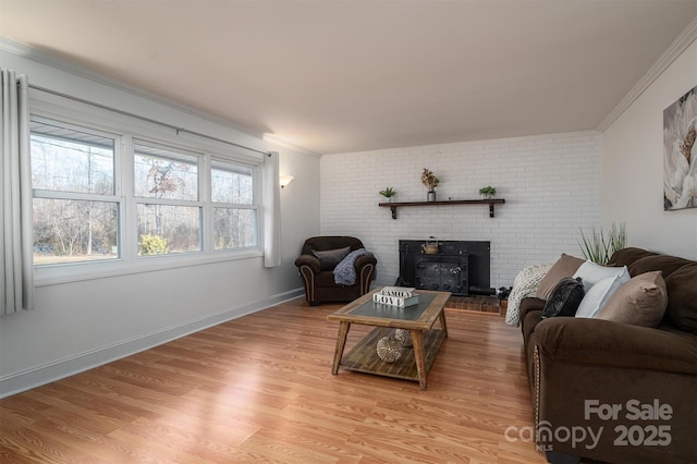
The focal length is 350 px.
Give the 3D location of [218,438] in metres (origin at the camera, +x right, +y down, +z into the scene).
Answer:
(-0.71, 1.12, 1.90)

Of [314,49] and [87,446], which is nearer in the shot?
[87,446]

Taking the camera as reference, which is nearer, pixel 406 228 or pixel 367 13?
pixel 367 13

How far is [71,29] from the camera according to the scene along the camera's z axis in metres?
2.22

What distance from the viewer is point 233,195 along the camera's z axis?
4566 mm

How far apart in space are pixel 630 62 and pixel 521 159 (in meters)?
2.38

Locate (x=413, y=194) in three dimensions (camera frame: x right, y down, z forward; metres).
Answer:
(1.06, -0.61, 5.71)

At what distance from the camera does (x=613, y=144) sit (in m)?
4.12

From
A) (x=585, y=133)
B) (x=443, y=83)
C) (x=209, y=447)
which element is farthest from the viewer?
(x=585, y=133)

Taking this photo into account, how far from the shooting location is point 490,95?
11.1 ft

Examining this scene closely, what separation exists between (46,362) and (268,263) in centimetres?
252

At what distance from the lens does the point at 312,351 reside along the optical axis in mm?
3174

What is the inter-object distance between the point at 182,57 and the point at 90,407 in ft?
8.11

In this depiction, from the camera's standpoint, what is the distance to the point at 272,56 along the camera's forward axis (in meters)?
2.55

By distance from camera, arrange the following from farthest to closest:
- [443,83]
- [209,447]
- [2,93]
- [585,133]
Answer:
[585,133] > [443,83] > [2,93] > [209,447]

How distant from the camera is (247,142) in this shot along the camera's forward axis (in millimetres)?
4559

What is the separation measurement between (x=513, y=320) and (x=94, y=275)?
3.76m

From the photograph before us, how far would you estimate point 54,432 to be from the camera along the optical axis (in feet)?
6.44

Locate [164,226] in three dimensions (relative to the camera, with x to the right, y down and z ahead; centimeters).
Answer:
(-192, -6, 365)

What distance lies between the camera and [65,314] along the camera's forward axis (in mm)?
2701

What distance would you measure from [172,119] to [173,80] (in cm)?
67

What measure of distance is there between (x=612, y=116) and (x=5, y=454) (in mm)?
5794

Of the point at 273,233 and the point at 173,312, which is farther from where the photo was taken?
the point at 273,233
